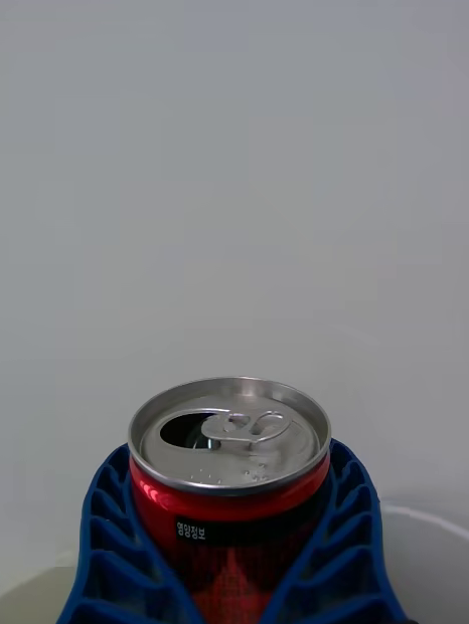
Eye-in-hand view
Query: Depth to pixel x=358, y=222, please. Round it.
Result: 26 cm.
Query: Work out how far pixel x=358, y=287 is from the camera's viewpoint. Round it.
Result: 27 cm.
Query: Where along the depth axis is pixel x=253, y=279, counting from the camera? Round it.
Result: 28 cm.
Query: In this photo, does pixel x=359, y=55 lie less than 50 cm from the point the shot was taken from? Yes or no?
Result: Yes.
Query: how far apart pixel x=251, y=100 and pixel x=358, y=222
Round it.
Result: 11 cm.
